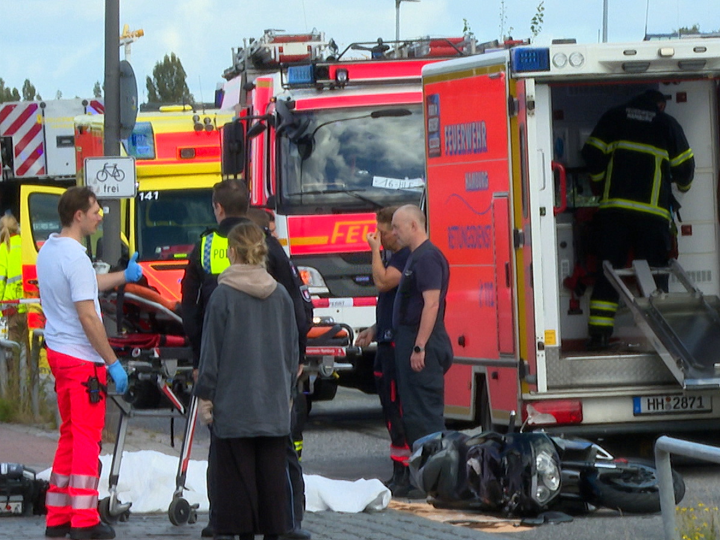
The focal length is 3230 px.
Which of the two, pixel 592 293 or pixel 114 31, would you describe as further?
pixel 114 31

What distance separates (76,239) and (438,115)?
246 inches

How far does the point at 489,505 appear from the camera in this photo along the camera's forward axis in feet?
62.6

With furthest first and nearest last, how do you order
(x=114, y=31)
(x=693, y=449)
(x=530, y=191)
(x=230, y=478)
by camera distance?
(x=114, y=31), (x=530, y=191), (x=230, y=478), (x=693, y=449)

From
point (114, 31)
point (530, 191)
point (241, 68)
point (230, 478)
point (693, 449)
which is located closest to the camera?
point (693, 449)

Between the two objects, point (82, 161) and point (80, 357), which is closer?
point (80, 357)

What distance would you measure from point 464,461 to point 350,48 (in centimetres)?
1387

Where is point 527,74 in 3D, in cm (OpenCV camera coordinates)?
(107, -125, 2079)

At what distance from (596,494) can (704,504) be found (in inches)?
25.9

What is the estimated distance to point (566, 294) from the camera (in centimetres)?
2468

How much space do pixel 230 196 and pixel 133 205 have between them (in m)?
18.9

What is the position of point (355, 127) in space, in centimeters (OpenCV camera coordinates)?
(-4, -130, 2957)

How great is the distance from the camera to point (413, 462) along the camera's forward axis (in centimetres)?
1981

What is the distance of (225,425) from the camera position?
15.7 m

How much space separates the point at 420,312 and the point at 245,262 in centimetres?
484

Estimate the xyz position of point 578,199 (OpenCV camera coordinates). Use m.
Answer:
(1.70, -0.55, 25.18)

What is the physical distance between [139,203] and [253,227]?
67.2 feet

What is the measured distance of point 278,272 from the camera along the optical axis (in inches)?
665

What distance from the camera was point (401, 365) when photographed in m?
20.5

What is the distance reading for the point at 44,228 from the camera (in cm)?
4158

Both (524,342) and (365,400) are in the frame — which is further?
(365,400)

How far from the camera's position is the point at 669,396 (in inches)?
855

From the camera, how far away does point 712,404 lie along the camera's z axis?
71.7 ft
